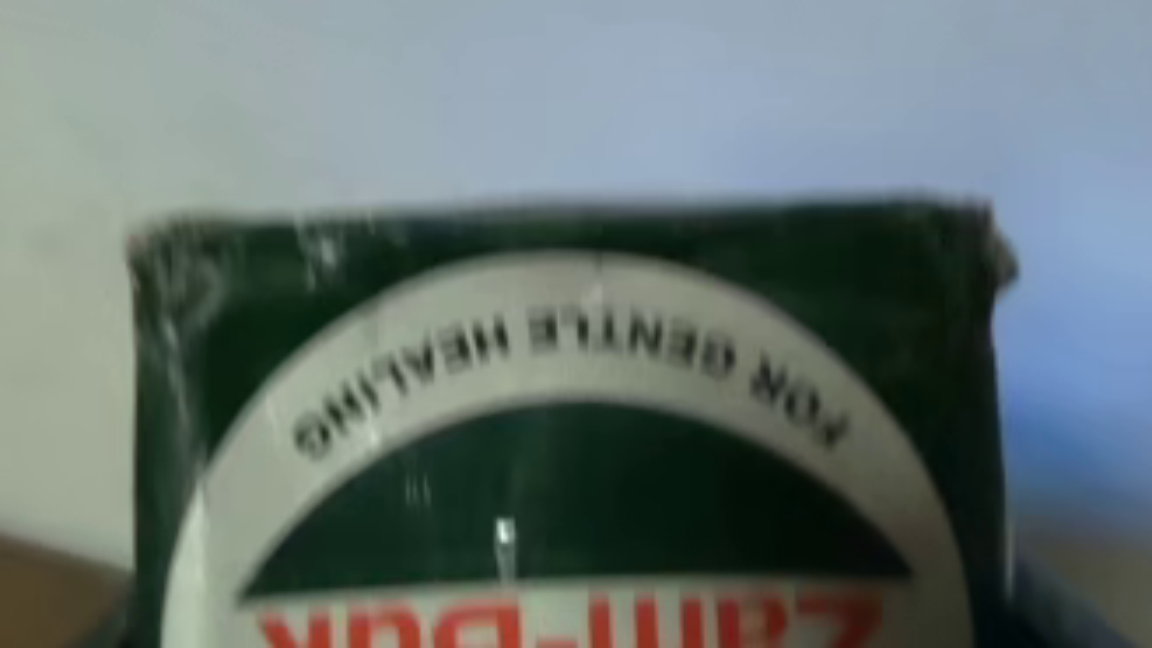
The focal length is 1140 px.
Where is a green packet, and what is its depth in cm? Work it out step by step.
Position in the image: (572, 558)
Endpoints: (138, 539), (1006, 539)
Size in the image = 1006 − 138 = 868 px
True size ≈ 6.1 cm
Distance from the camera = focal length × true size ÷ size in the image = 1140 × 6.1 ÷ 868 = 8.0 cm
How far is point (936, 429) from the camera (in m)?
0.079
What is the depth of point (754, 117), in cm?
18.7
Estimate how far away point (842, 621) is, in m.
0.075
